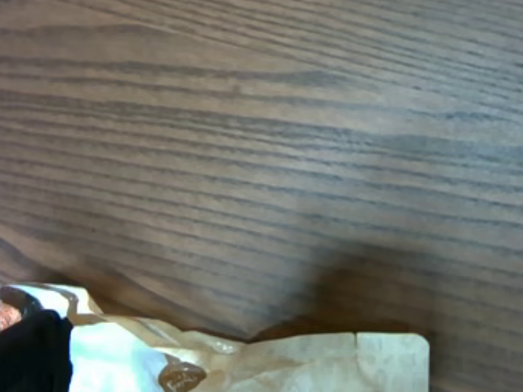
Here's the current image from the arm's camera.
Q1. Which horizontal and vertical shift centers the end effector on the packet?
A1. 7.1 cm left, 10.0 cm down

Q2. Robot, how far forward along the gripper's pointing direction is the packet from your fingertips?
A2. 7.7 cm

